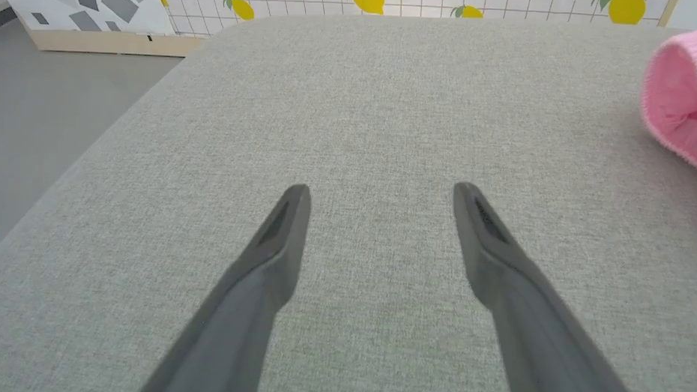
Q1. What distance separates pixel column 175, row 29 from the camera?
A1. roughly 104.8 centimeters

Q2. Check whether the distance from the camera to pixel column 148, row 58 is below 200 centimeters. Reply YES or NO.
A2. YES

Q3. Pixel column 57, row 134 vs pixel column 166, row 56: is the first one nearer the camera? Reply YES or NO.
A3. YES

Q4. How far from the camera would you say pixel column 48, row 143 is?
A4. roughly 90.8 centimeters

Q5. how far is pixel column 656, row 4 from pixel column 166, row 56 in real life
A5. roughly 131.7 centimeters

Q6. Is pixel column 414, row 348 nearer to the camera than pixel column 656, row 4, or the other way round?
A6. pixel column 414, row 348

